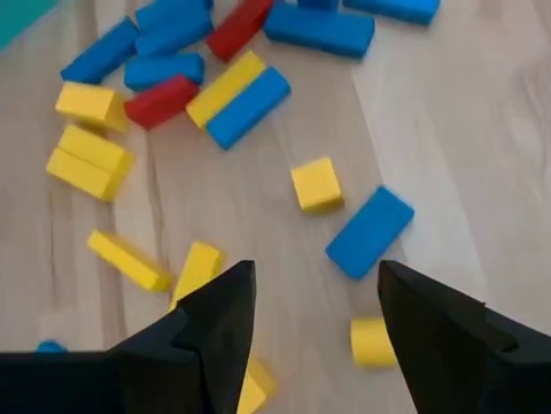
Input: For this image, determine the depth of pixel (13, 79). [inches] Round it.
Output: 16
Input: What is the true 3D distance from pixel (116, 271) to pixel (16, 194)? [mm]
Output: 150
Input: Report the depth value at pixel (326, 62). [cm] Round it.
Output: 31
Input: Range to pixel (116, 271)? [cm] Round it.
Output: 33
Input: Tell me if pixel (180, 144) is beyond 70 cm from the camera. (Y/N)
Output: N
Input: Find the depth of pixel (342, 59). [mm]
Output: 307
